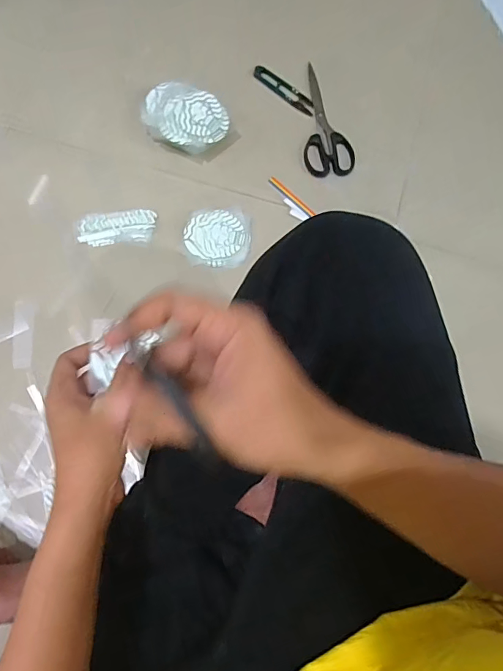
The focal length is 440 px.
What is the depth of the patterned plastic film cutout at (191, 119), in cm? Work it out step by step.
Edge pixels: (143, 101), (229, 135)
Physical size parallel to the image plane ≈ 13.5 cm
Size in pixels = √((229 − 143)² + (135 − 101)²) = 92 px
Depth = focal length × physical size / size in pixels = 440 × 13.5 / 92 = 64.6 cm
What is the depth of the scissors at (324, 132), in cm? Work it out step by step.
Edge pixels: (311, 63), (311, 174)
Physical size parallel to the image plane ≈ 17.1 cm
Size in pixels = 174 − 63 = 111 px
Depth = focal length × physical size / size in pixels = 440 × 17.1 / 111 = 67.8 cm
